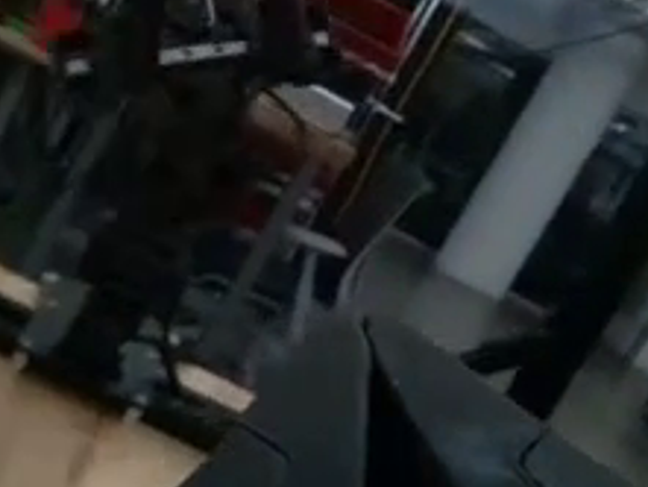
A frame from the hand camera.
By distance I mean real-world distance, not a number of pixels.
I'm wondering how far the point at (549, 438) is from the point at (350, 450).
0.016 meters
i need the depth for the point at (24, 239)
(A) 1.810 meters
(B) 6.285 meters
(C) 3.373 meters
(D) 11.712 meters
(C)
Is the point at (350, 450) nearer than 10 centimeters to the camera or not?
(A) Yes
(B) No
(A)
